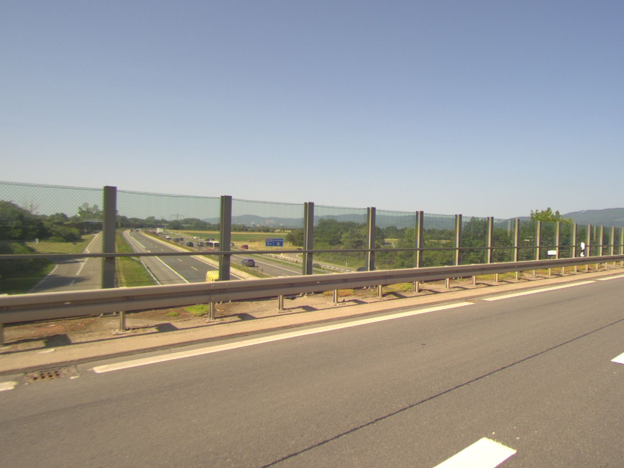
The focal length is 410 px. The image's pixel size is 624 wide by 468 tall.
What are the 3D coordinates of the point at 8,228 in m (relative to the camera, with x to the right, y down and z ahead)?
(-4.32, -0.07, 6.26)

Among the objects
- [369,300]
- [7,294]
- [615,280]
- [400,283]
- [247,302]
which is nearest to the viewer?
[7,294]

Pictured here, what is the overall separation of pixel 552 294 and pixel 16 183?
1155 centimetres

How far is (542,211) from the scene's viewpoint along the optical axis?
62.9 meters

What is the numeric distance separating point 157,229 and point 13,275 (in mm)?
2079

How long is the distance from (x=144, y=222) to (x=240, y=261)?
6.53 ft

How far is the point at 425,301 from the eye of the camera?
29.4 feet

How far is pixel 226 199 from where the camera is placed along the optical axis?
804 cm

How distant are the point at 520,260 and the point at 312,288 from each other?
28.9 ft

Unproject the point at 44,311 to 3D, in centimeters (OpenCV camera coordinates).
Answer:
(-321, 90, 524)

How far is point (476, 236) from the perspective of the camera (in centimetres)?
1364

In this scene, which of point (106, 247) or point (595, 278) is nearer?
point (106, 247)

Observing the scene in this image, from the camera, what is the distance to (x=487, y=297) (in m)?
9.89

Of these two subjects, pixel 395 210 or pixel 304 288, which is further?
pixel 395 210

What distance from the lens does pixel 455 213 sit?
13016 millimetres

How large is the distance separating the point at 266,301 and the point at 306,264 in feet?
4.49

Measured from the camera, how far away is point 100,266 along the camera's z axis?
22.8 ft

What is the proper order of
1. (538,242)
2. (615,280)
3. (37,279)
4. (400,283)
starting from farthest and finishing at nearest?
(538,242)
(615,280)
(400,283)
(37,279)

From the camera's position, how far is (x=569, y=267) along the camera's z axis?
16723 mm

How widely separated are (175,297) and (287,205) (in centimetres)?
353

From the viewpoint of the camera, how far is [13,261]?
6250 millimetres

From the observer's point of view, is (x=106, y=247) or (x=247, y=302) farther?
(x=247, y=302)

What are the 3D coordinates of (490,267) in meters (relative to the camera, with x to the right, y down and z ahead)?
(5.18, 0.92, 11.62)
